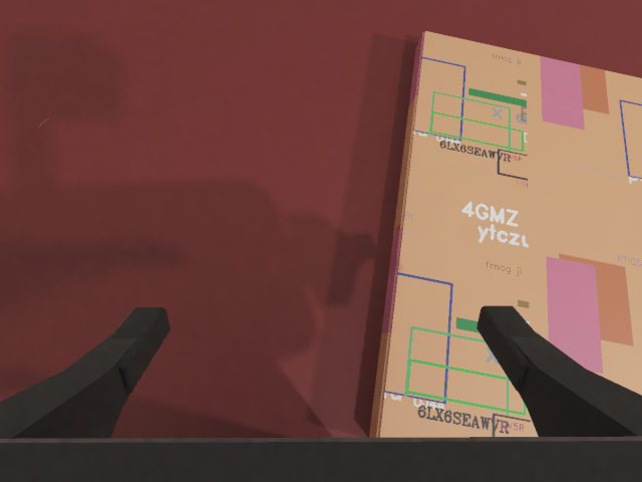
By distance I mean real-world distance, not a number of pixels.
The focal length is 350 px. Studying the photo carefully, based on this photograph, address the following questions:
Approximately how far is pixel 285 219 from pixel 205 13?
13.1 centimetres

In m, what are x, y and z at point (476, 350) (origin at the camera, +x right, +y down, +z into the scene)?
(0.062, 0.044, 0.139)

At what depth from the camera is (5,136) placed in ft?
0.53

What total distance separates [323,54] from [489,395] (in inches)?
7.26

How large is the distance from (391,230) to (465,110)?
7.3cm

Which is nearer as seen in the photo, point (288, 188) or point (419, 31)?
point (288, 188)

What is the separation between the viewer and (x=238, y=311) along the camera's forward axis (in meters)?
0.15

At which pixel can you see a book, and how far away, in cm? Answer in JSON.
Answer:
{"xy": [509, 231], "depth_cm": 15.6}

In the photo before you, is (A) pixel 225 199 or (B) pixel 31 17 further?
(B) pixel 31 17

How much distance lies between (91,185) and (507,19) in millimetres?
252

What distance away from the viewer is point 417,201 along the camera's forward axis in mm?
157

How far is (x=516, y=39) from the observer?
0.21 metres

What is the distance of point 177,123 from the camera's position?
0.17 meters

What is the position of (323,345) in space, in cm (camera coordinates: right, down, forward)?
(0.1, 4.4, 14.6)

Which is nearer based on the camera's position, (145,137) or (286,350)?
(286,350)

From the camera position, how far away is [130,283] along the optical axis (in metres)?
0.15

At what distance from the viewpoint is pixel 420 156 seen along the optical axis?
16.4 cm

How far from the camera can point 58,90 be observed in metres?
0.17
